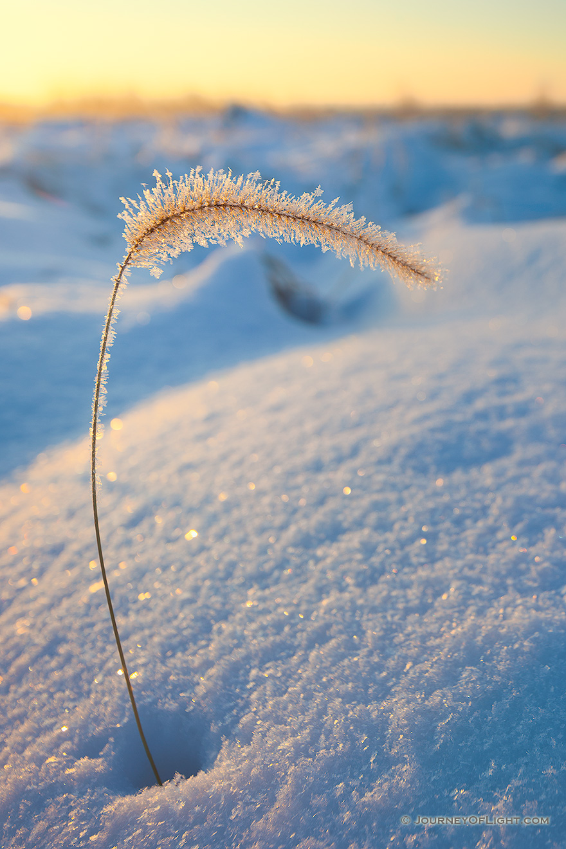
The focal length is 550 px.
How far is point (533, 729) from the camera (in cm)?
14.5
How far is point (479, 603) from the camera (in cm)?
17.9
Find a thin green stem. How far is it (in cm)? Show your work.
Pixel: (95, 503)
Opposite edges: (121, 265), (159, 783)
Apparent span = √((159 - 121)² + (783 - 265)²) = 519 px
True span ≈ 13.5 cm
Depth = focal length × true span / apparent span = 550 × 13.5 / 519 = 14.3 cm
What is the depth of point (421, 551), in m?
0.200
